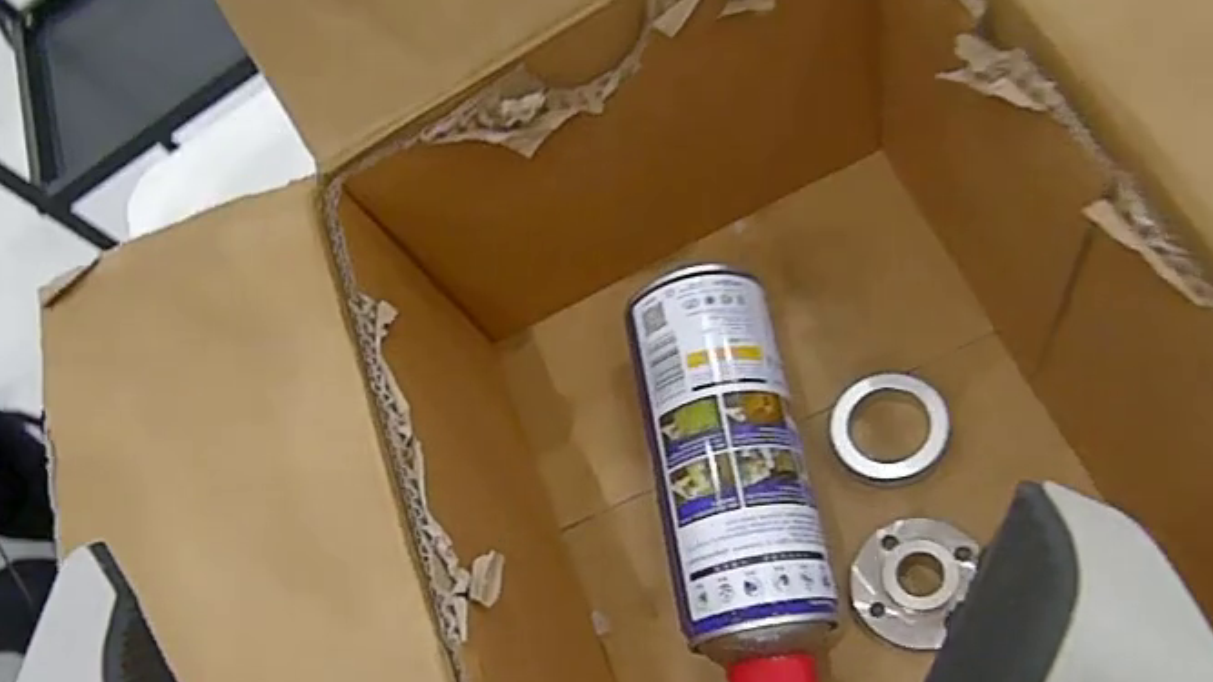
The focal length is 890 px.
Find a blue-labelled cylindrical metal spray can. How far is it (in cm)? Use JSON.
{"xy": [741, 475], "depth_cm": 35.6}
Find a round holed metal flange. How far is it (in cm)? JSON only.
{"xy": [882, 601], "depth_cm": 37.4}
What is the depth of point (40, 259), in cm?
146.6
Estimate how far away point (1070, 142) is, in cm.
25.9
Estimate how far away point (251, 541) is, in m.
0.29
